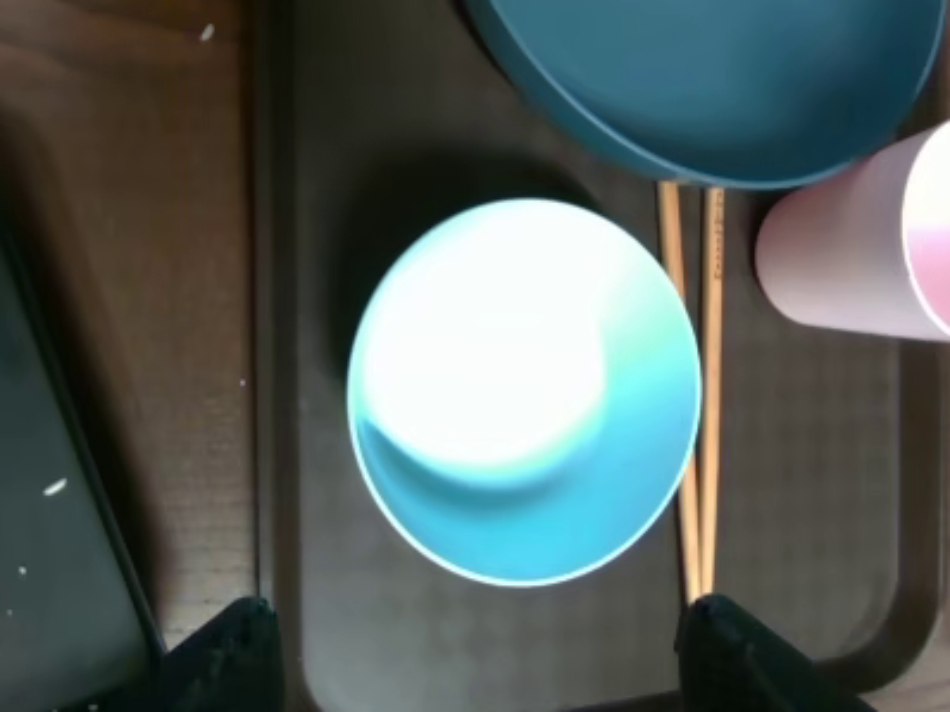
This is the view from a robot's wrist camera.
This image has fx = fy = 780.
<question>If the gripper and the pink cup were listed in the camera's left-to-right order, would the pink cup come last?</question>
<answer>Yes.</answer>
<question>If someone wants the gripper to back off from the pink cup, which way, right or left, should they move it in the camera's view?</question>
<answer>Left.</answer>
